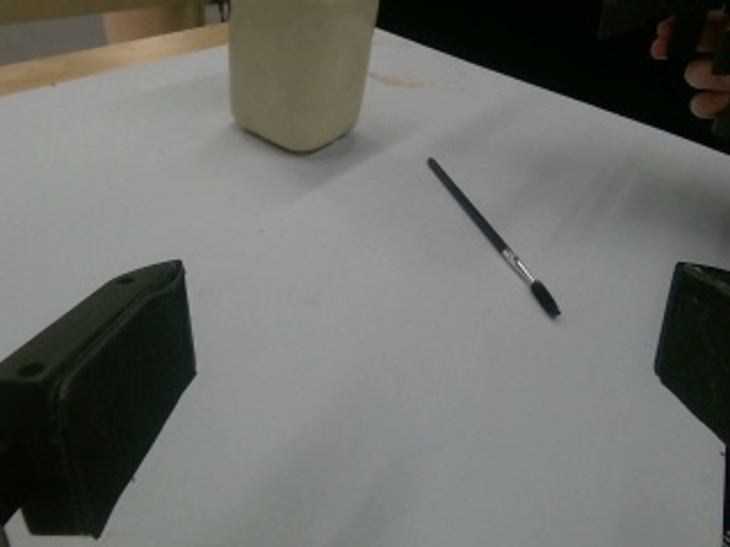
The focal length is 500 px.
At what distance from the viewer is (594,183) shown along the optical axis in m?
0.407

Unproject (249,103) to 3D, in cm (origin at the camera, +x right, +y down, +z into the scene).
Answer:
(-8.2, -12.1, 35.2)

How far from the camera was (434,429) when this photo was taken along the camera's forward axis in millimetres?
213

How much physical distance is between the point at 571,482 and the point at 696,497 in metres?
0.056

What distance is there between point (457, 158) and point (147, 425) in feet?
1.175

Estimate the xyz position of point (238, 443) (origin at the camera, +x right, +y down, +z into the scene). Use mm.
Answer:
(-50, 67, 195)

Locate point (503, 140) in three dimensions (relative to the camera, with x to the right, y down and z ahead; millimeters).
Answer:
(123, -119, 440)

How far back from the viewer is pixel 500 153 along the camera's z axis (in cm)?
42.0

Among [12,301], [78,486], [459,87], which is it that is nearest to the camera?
[78,486]

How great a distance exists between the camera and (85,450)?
6.7 centimetres

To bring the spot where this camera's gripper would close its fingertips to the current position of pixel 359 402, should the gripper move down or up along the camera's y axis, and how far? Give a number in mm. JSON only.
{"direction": "down", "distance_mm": 49}

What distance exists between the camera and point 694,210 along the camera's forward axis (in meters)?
0.399

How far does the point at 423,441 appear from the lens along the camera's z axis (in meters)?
0.208

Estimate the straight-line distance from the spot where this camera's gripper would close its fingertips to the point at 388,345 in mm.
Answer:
134

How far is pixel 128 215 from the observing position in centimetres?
28.6

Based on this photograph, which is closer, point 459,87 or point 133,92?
point 133,92

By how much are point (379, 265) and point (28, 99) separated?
0.296m

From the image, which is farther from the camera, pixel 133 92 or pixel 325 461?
pixel 133 92

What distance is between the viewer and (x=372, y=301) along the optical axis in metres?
0.265

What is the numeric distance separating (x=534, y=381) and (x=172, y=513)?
168 millimetres

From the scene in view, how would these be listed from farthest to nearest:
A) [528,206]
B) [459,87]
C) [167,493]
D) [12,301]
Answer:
[459,87], [528,206], [12,301], [167,493]

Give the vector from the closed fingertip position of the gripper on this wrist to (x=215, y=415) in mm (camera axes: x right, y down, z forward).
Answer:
(-72, 50, 88)

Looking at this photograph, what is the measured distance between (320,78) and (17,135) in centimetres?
20.4

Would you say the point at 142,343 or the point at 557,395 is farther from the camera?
the point at 557,395

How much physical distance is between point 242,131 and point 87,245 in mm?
159

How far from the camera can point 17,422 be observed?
0.063m

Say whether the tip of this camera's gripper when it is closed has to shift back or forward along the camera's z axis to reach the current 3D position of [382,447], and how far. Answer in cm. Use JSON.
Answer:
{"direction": "forward", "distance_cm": 8.9}
